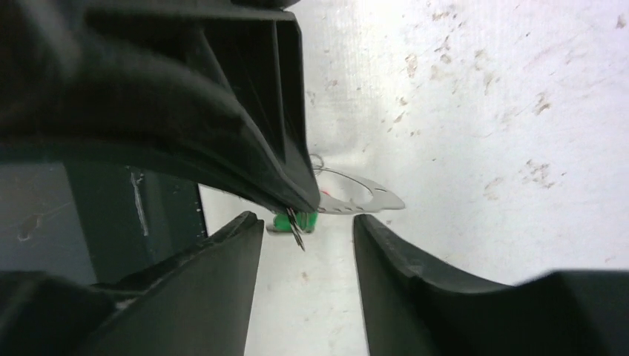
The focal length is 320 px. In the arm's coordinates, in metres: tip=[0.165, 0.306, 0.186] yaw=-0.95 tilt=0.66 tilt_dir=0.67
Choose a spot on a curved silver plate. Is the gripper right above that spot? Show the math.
Curved silver plate: pixel (385, 200)
Where the gripper would land: (315, 157)
Error right in the picture ≈ 0.072 m
Error up in the picture ≈ -0.043 m
Picture right, in the arm's axes = (cos(yaw), sin(yaw)) = (cos(-0.95), sin(-0.95)) = (0.582, -0.813)
Picture up, in the arm's axes = (-sin(yaw), cos(yaw)) = (0.813, 0.582)
Move = error right × picture right + error up × picture up = 0.072 × (0.582, -0.813) + (-0.043) × (0.813, 0.582) = (0.007, -0.084) m
New position = tip + move = (0.165, 0.306) + (0.007, -0.084) = (0.172, 0.222) m
Distance to move = √(0.007² + (-0.084)²) = 0.084 m
Lined up (within 0.02 m)? 0.084 ≥ 0.02, so no
